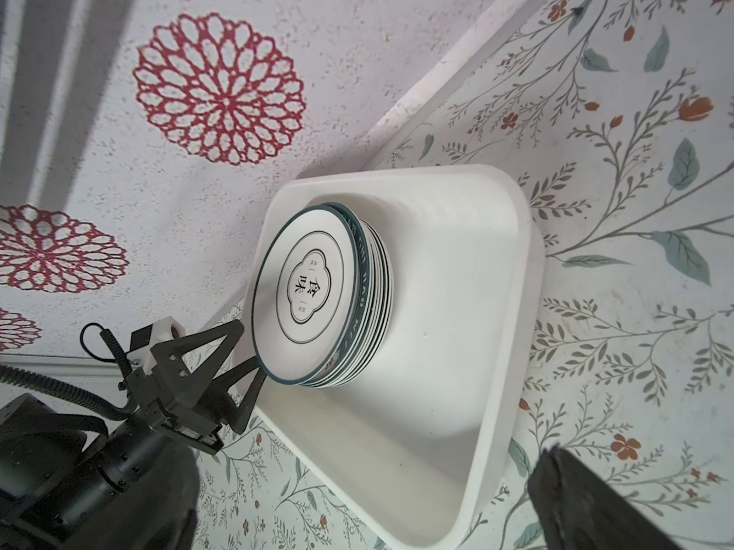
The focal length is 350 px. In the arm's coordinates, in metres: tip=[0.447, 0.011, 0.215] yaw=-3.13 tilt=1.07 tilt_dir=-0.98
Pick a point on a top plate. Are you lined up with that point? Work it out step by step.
Top plate: at (304, 283)
Spot straight below the gripper: (594, 440)
Offset right in the image: about -0.259 m
Offset up in the image: about 0.146 m
Image right, in the arm's axes = (cos(yaw), sin(yaw)) = (cos(-3.13), sin(-3.13)) = (-1.000, -0.012)
Image up, in the arm's axes = (-sin(yaw), cos(yaw)) = (0.012, -1.000)
Move = offset right * image right + offset up * image up = -0.259 * (-1.000, -0.012) + 0.146 * (0.012, -1.000) = (0.261, -0.143) m
Goal = tip + move = (0.447, 0.011) + (0.261, -0.143) = (0.708, -0.132) m
Length of the move = sqrt(0.261^2 + (-0.143)^2) = 0.298 m
Lined up (within 0.02 m)? 0.298 >= 0.02, so no
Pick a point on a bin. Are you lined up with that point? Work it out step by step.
Bin: at (462, 344)
Spot straight below the gripper: (594, 440)
Offset right in the image: about -0.088 m
Offset up in the image: about 0.067 m
Image right, in the arm's axes = (cos(yaw), sin(yaw)) = (cos(-3.13), sin(-3.13)) = (-1.000, -0.012)
Image up, in the arm's axes = (-sin(yaw), cos(yaw)) = (0.012, -1.000)
Move = offset right * image right + offset up * image up = -0.088 * (-1.000, -0.012) + 0.067 * (0.012, -1.000) = (0.089, -0.066) m
Goal = tip + move = (0.447, 0.011) + (0.089, -0.066) = (0.536, -0.055) m
Length of the move = sqrt(0.089^2 + (-0.066)^2) = 0.111 m
Lined up (within 0.02 m)? 0.111 >= 0.02, so no
